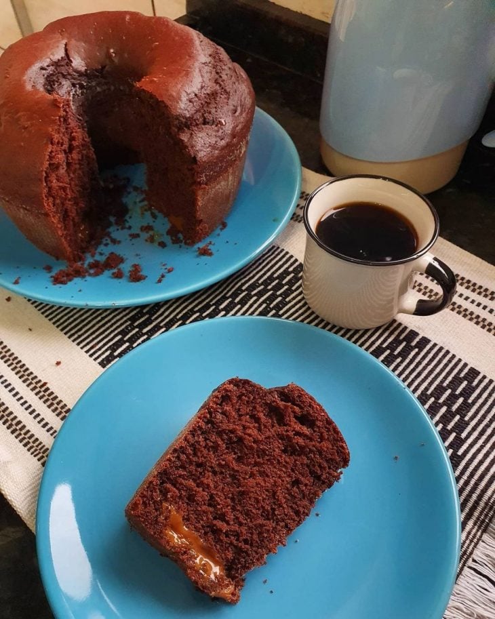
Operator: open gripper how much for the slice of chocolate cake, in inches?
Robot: 3.0
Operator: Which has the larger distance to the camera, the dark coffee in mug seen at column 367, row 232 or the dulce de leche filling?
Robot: dark coffee in mug
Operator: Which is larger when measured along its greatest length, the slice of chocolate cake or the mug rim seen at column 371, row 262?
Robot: slice of chocolate cake
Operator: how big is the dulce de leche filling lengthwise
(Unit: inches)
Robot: 2.1
